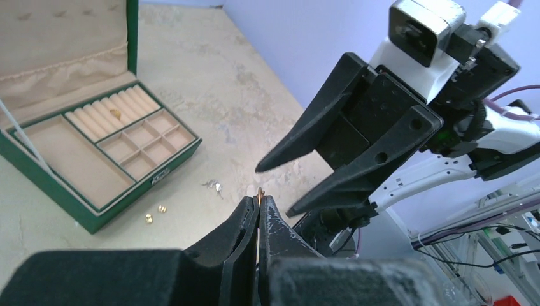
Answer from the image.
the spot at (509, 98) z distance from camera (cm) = 60.4
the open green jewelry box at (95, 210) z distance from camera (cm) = 36.0
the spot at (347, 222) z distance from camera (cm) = 59.1
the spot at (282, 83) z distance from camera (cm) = 92.5
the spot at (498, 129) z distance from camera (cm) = 35.0
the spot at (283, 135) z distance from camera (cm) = 77.4
